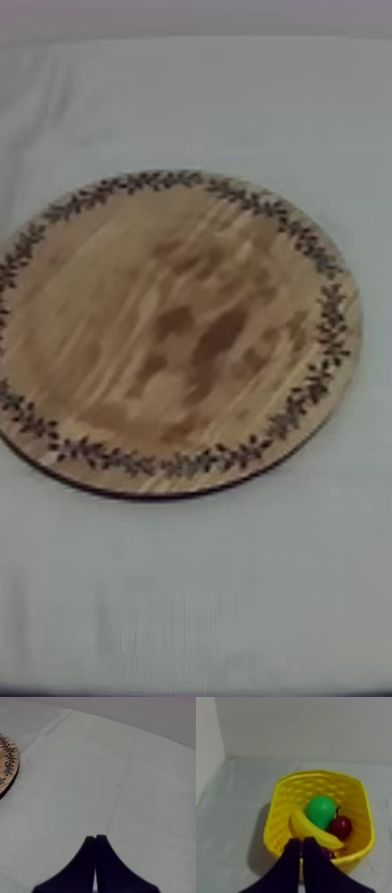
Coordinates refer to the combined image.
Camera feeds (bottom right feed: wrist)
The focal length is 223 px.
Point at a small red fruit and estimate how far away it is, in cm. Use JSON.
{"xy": [340, 827], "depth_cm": 45.2}
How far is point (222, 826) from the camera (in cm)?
52.0
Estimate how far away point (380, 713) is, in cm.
60.6
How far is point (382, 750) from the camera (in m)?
0.676
